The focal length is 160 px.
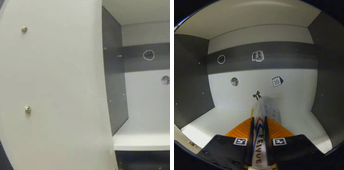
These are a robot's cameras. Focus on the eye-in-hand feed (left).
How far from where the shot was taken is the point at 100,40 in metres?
0.339

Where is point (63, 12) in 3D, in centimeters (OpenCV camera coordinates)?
(-4.3, -12.9, 21.8)

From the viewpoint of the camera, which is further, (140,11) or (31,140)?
(140,11)

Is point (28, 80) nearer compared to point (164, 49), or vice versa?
point (28, 80)

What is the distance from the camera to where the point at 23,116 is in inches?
5.87

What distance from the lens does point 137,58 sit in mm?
538

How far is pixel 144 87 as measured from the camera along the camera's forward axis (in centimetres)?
53.7

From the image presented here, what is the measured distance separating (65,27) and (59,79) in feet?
0.300

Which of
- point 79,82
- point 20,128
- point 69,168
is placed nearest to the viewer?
point 20,128

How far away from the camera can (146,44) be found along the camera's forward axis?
0.517 m

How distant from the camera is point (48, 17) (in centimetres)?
18.9

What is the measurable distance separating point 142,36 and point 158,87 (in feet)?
0.742

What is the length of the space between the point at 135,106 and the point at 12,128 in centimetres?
50.7

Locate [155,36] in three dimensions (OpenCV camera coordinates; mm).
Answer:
(240, -212, 498)

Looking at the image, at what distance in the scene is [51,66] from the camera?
0.198m

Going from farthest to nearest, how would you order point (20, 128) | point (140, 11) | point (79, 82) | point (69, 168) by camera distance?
1. point (140, 11)
2. point (79, 82)
3. point (69, 168)
4. point (20, 128)

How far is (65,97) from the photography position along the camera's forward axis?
8.55 inches

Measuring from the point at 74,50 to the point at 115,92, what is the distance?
0.256 m

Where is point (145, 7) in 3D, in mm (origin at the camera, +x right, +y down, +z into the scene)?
(161, -285, 401)

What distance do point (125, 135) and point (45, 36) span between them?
1.141 ft

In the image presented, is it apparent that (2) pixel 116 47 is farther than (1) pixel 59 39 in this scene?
Yes

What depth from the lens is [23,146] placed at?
0.456 feet

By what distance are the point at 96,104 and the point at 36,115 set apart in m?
0.152
